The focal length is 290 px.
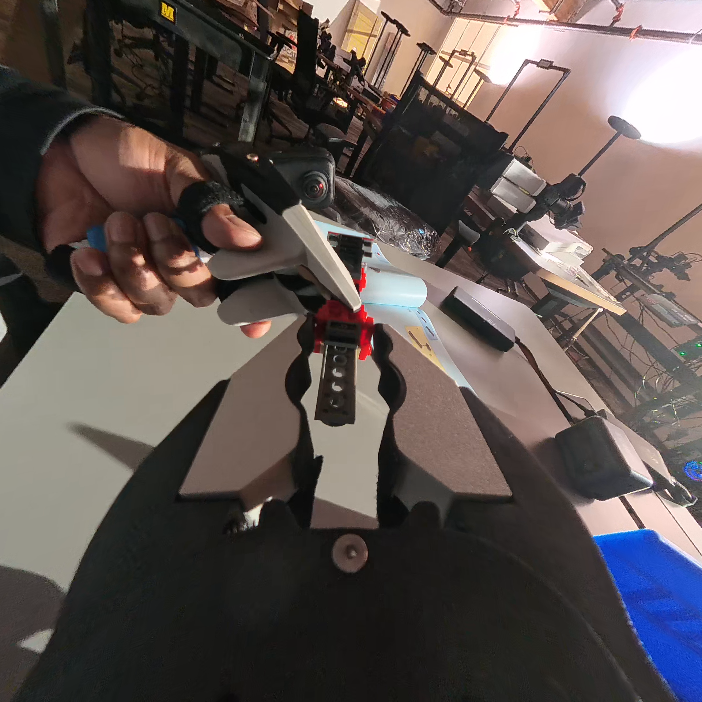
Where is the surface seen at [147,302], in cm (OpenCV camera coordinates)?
(-11.8, -2.8, 17.1)

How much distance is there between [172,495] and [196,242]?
14.0 centimetres

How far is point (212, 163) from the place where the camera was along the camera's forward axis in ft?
0.556

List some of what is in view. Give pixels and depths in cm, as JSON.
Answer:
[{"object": "table", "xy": [114, 380], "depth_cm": 18.4}, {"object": "open light blue instruction booklet", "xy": [399, 292], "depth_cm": 39.3}, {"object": "black box", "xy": [604, 463], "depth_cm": 31.7}]

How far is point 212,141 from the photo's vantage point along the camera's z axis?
2299 millimetres

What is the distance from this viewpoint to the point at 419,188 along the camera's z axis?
1255 millimetres

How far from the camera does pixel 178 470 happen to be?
6.7 cm

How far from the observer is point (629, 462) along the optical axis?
304 mm

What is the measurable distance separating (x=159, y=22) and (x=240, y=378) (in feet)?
5.887

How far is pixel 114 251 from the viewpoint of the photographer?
0.494ft

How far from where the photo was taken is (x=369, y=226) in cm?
88.9

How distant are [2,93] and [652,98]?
5415mm

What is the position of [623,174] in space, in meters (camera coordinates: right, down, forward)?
(3.125, -2.024, 3.372)

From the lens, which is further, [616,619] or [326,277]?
[326,277]

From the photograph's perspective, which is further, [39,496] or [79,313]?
[79,313]

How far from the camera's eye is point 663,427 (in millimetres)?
2309

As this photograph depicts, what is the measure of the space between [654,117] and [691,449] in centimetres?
362.2

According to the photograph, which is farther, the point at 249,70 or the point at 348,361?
the point at 249,70
